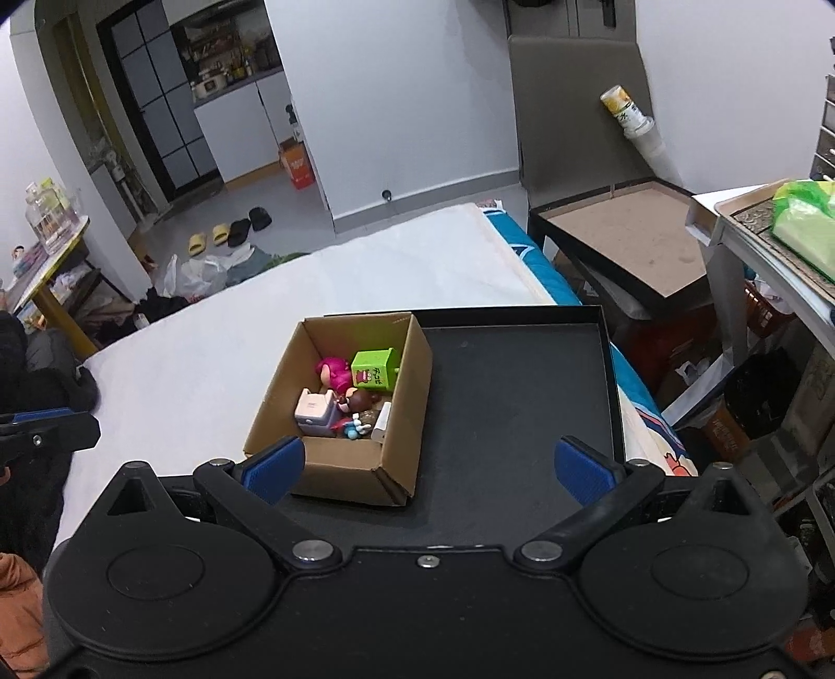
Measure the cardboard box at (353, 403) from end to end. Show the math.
Actual size ≈ 18.3 cm
Edges: (267, 391), (424, 413)
Size in the image = sqrt((424 - 267)^2 + (413 - 391)^2) = 159 px
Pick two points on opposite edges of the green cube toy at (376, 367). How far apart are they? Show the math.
Actual size ≈ 4.8 cm
Edges: (376, 350), (376, 389)
Size in the image = 389 - 350 = 39 px
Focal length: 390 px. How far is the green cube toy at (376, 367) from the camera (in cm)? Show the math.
Distance = focal length * actual size / size in the image = 390 * 4.8 / 39 = 48.0 cm
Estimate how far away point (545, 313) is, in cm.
51.8
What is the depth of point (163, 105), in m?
2.237
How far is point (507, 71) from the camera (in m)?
1.366
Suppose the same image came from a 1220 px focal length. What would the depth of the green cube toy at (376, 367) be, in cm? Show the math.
Distance = focal length * actual size / size in the image = 1220 * 4.8 / 39 = 150.2 cm
